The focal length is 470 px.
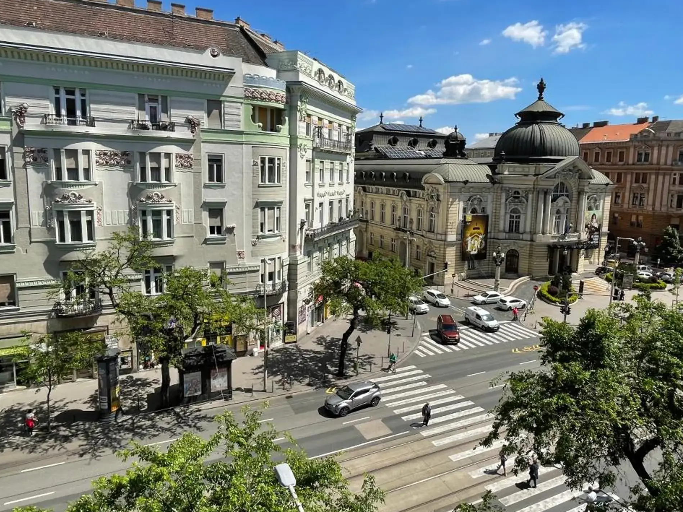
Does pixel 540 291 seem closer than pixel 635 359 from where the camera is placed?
No

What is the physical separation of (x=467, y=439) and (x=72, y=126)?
2766cm

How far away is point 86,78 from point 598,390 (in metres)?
29.8

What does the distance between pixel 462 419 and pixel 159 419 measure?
1636 centimetres

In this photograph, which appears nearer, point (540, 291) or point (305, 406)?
point (305, 406)

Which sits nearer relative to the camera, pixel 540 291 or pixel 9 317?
pixel 9 317

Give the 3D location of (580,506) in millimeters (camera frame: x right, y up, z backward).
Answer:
(9719, -10078, -19550)

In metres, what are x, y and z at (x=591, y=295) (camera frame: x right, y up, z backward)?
(29.36, -4.48, -55.00)

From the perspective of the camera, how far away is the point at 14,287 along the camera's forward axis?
2813 cm

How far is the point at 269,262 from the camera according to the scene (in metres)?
34.4

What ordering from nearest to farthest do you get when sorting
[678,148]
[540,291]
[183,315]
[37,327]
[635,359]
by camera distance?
[635,359] → [183,315] → [37,327] → [540,291] → [678,148]

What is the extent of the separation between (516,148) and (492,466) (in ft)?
157

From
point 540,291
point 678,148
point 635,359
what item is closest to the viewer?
point 635,359

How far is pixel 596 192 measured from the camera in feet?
201

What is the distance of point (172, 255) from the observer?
30839 mm

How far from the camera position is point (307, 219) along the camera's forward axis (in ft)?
124

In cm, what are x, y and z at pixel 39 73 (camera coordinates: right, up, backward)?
(-1694, 1036, -2658)

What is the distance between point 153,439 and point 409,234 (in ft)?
146

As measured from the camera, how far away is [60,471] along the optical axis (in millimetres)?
21988

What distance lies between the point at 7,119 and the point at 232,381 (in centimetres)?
1969

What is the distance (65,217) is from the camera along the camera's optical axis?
2784cm

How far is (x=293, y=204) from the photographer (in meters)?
35.6

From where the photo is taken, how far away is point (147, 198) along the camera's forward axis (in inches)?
1155
